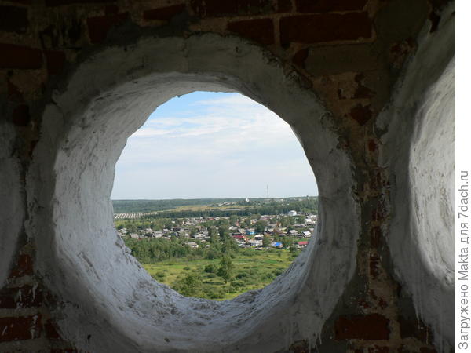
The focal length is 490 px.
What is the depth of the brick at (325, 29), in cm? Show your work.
Edge pixels: (280, 31), (371, 25)
True size ≈ 27.4 cm
Size in the image = √((371 - 280)² + (31 - 25)²) = 91 px
Distance = focal length · true size / size in the image = 490 · 27.4 / 91 = 147.5 cm
